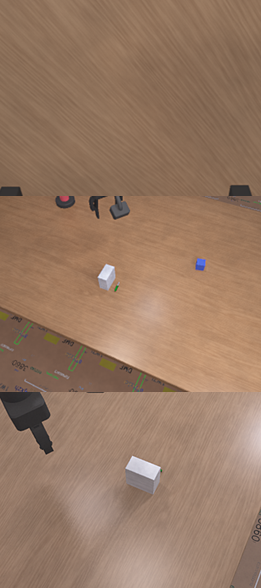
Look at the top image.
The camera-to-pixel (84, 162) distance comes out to 35 cm.
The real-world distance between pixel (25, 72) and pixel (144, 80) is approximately 10 cm.
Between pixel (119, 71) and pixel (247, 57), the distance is 11 cm.
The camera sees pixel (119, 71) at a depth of 29 cm.
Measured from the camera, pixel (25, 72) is 30 cm away.
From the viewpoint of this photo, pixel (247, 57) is 28 cm away.
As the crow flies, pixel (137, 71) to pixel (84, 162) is 11 cm.
